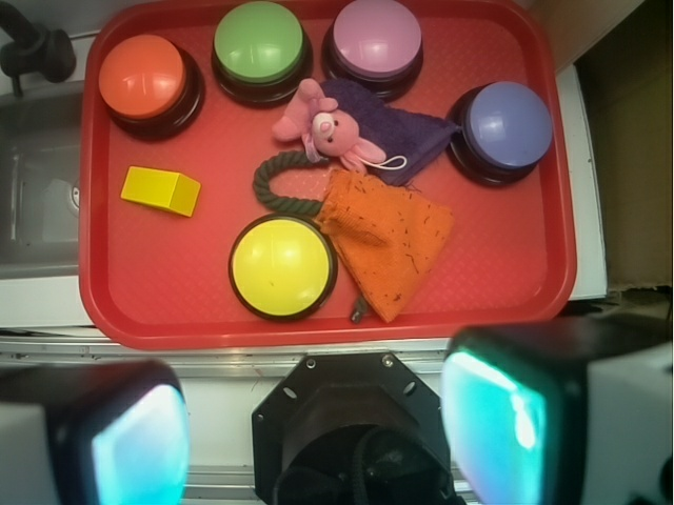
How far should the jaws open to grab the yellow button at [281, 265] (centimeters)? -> 8.2 centimeters
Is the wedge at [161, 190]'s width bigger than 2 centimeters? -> yes
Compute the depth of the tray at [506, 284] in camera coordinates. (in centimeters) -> 29.5 centimeters
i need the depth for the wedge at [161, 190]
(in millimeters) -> 270 millimeters
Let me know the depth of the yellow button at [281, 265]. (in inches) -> 10.0 inches
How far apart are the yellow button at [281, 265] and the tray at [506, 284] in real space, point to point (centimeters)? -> 19.4 centimeters
